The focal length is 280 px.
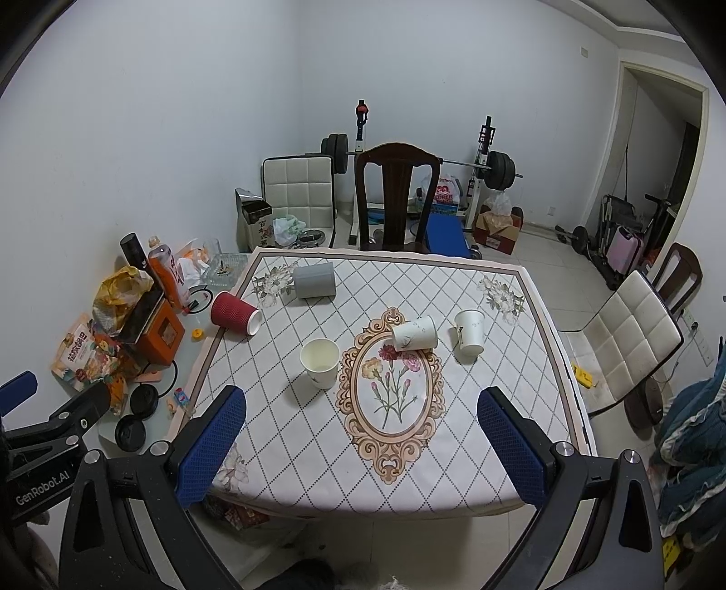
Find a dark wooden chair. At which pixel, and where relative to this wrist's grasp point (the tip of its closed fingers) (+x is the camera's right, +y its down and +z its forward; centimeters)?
(397, 195), offset (18.8, -61.1, 120.9)

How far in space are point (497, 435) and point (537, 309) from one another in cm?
77.7

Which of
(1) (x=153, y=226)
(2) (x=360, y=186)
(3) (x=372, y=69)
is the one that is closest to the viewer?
(1) (x=153, y=226)

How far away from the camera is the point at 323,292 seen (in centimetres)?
70.3

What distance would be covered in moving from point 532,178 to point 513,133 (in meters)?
0.52

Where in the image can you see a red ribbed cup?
(235, 314)

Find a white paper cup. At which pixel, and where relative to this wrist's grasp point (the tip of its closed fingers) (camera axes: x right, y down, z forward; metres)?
[414,334], offset (0.112, 0.017, 0.451)

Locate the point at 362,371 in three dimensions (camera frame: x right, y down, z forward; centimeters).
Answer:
(0.4, 13.1, 58.1)

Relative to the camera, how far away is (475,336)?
0.58 m

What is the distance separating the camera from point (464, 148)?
6.883ft

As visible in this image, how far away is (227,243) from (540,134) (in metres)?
2.75

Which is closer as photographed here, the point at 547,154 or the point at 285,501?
the point at 285,501

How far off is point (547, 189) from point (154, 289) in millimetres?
3196

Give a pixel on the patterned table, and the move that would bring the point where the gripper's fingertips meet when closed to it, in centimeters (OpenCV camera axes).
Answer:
(409, 454), offset (8.7, 22.9, 32.7)

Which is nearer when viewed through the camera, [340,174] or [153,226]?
[153,226]

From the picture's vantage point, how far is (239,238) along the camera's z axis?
1266 mm

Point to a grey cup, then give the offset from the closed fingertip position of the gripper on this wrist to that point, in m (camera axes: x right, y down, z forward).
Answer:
(314, 282), offset (-0.114, -0.102, 0.552)

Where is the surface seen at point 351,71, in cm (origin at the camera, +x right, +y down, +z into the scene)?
(-7.2, -193.6, 168.1)

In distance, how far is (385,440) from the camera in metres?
0.47

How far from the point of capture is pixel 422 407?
20.61 inches

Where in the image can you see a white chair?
[631, 336]

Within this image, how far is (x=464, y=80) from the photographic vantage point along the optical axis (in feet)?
5.37

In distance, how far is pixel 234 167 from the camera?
1105 mm
